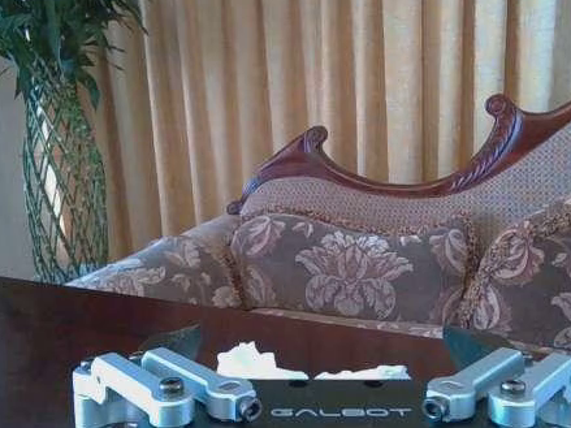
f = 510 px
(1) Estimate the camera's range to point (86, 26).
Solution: 188.2 cm
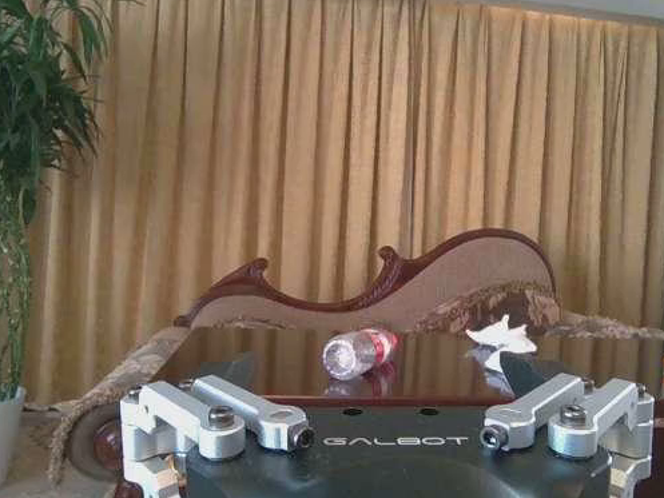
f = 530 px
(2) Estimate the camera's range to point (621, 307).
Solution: 311.7 cm
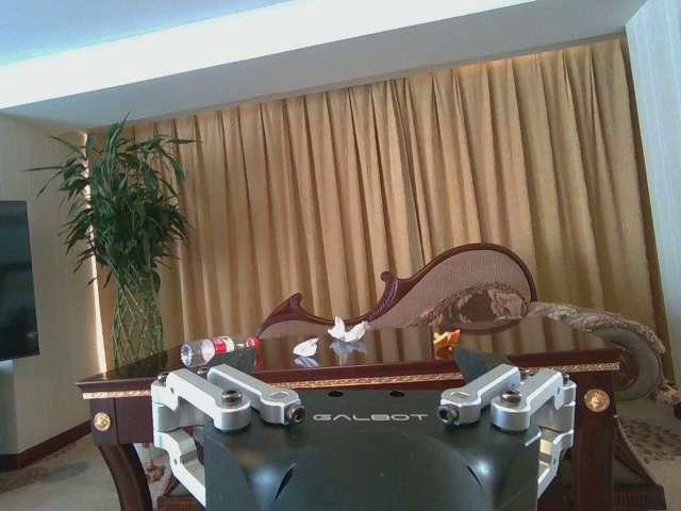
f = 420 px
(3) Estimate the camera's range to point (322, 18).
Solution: 228.3 cm
